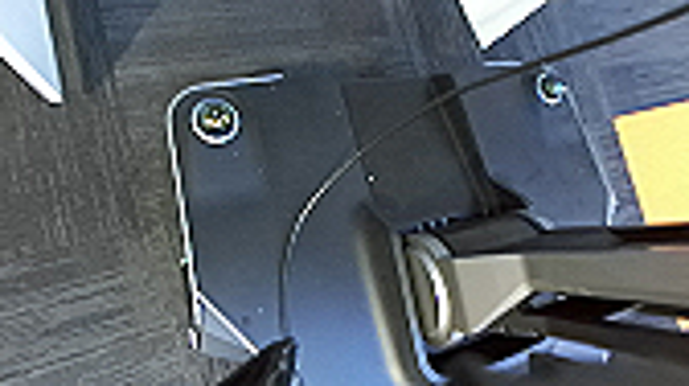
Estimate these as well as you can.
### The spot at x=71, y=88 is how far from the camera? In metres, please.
0.638

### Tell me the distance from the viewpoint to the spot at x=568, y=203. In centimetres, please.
57.0

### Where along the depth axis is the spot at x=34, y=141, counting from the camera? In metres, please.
0.609

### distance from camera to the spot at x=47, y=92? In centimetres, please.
55.1

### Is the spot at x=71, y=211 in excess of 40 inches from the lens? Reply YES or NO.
NO

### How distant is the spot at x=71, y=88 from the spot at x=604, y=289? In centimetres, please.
80.0

